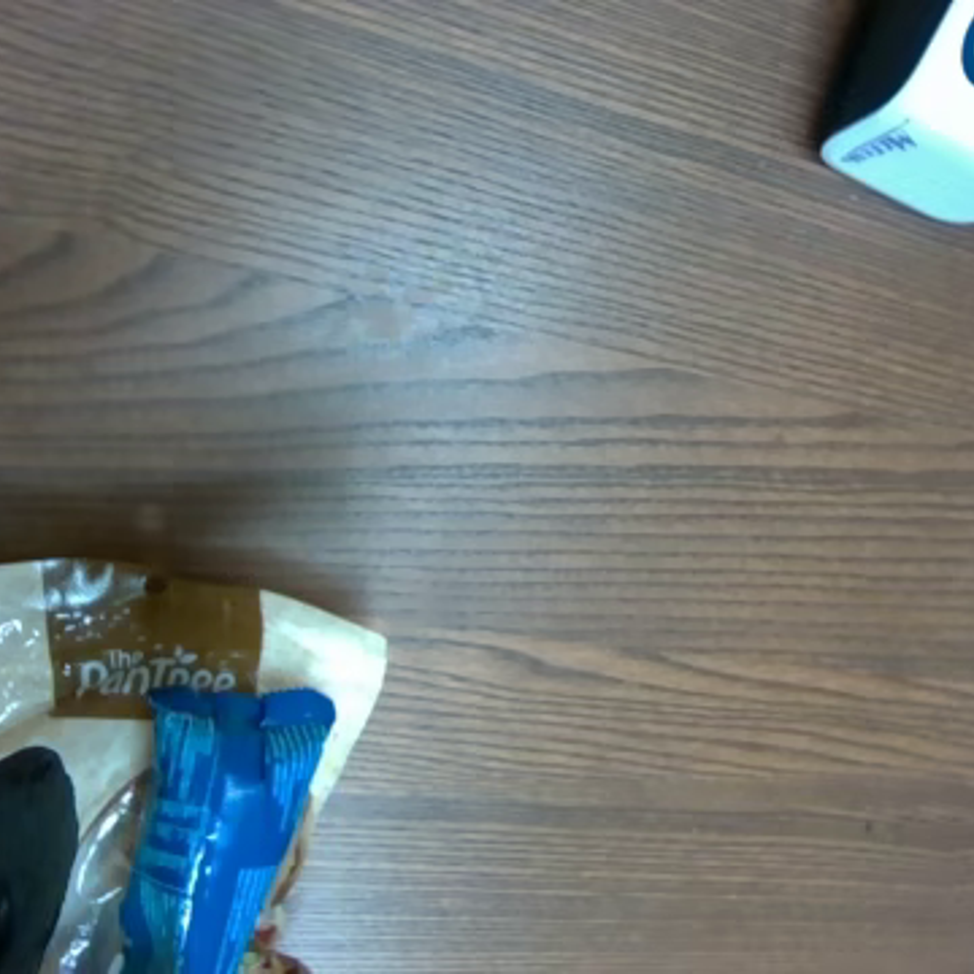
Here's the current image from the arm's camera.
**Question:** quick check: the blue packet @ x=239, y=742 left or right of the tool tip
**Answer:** Left

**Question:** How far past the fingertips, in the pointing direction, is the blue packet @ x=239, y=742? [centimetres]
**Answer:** 13.7 cm

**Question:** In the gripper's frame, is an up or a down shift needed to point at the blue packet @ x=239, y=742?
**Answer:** Down

